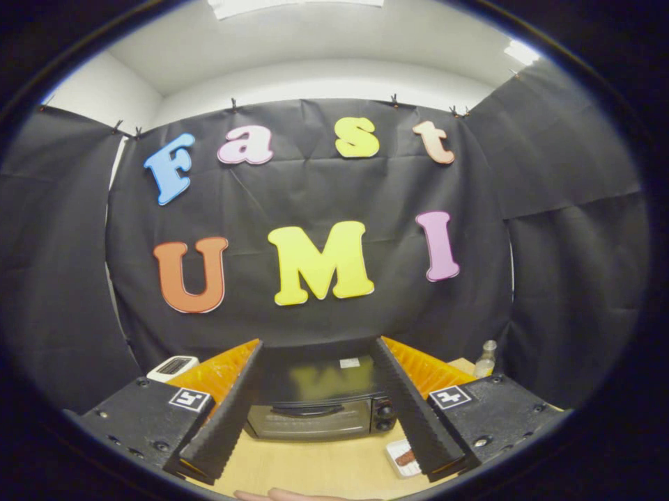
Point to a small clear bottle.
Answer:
[484, 358]

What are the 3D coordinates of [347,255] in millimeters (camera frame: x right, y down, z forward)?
(46, 21, 799)

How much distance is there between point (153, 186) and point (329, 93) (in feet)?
3.290

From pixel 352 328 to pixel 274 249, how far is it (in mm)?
425

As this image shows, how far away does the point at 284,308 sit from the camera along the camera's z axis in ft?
2.423

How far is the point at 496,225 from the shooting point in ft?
2.764

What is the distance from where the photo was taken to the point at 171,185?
2.327 ft

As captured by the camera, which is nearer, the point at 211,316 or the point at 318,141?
the point at 211,316

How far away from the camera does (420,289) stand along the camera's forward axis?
0.795 m

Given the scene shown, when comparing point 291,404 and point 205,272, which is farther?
point 205,272

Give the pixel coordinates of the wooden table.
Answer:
(314,467)

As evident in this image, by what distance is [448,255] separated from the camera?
2.669 ft

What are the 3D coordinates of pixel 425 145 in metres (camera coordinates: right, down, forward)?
(0.432, -0.565, 0.874)

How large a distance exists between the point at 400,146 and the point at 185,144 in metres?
0.980

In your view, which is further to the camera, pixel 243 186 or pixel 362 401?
pixel 243 186

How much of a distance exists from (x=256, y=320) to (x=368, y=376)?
1.459 feet

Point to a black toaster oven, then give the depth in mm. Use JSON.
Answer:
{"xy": [318, 412], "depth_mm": 316}

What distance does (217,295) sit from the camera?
0.696 metres

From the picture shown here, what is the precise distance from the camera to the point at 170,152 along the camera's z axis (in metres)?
0.719

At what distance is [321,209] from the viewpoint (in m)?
0.811
